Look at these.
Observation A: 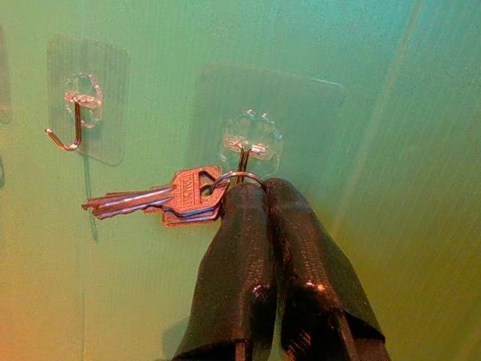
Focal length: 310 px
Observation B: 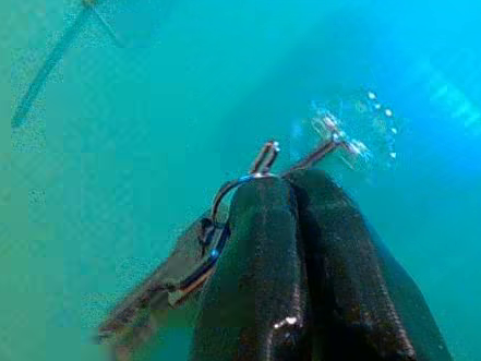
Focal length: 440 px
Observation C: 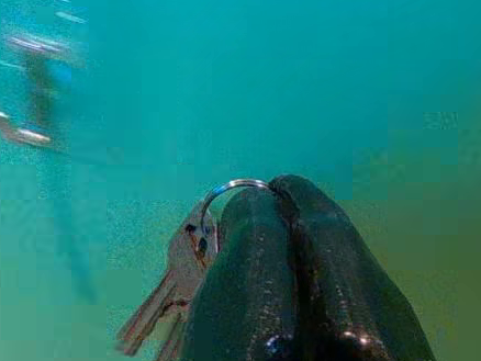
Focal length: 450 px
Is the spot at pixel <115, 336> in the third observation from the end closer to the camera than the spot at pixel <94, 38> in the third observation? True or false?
False.
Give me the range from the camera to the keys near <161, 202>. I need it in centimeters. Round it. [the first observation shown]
12
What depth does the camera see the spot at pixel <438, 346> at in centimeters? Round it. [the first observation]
11
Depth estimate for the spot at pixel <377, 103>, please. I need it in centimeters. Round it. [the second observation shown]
12
